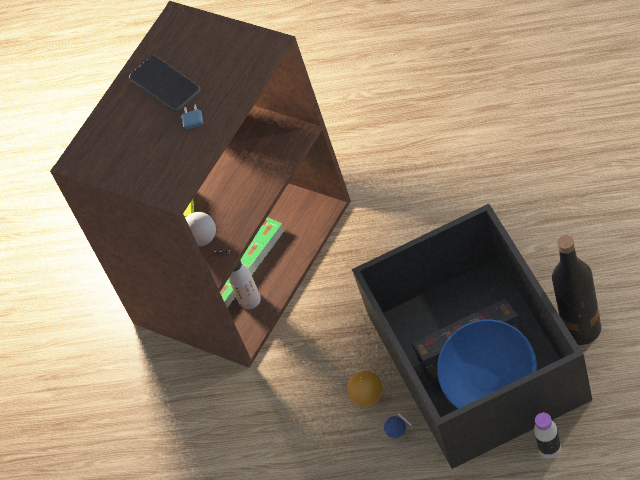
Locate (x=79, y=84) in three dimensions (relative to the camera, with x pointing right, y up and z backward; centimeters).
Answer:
(-55.4, 35.8, -438.1)

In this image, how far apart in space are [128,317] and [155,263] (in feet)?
1.191

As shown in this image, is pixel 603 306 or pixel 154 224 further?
pixel 603 306

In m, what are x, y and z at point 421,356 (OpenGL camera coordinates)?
(0.196, -0.225, -3.666)

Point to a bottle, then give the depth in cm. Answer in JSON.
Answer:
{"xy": [576, 294], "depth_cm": 356.0}

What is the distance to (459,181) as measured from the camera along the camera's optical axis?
399.2 cm

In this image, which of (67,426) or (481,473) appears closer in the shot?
(481,473)

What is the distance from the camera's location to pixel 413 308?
3.832 m

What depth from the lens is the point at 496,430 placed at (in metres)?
3.570

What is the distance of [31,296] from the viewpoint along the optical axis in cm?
405.9

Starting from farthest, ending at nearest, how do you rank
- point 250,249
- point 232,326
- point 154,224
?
point 250,249
point 232,326
point 154,224

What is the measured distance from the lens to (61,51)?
14.612 ft

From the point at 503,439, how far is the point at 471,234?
1.388 ft

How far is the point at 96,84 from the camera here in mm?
4370

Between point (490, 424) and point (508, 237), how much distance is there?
0.376 m

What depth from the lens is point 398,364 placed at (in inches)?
145.02

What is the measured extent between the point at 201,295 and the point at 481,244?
1.896ft

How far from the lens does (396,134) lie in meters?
4.100
